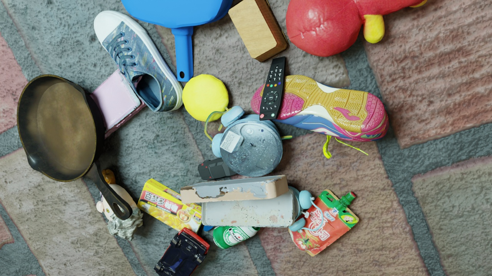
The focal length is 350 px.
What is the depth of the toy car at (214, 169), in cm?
72.5
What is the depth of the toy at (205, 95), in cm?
68.1
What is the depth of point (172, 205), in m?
0.78
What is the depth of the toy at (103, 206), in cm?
79.6
